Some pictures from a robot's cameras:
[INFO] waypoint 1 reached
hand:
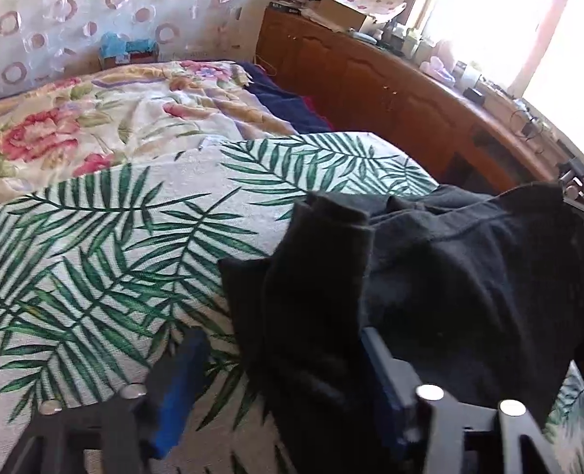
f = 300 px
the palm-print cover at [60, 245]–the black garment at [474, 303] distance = 22.0 cm
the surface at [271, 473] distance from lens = 9.3 cm
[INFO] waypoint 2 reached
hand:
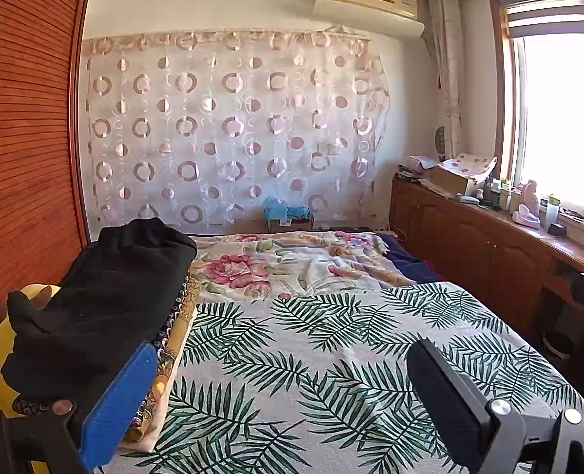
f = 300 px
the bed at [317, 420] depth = 27.7 cm
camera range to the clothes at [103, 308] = 27.8 cm
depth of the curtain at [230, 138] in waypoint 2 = 195.8 cm
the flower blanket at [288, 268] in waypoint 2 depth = 121.1 cm
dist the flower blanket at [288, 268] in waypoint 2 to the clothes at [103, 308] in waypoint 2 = 95.4 cm
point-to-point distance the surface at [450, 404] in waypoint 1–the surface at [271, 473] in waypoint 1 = 7.7 cm
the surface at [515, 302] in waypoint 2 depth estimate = 118.4 cm
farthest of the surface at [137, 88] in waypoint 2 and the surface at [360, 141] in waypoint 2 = the surface at [360, 141] in waypoint 2
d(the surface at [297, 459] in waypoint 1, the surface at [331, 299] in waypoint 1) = 6.7 cm
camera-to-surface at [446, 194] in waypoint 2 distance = 175.9 cm
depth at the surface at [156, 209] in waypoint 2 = 198.3 cm
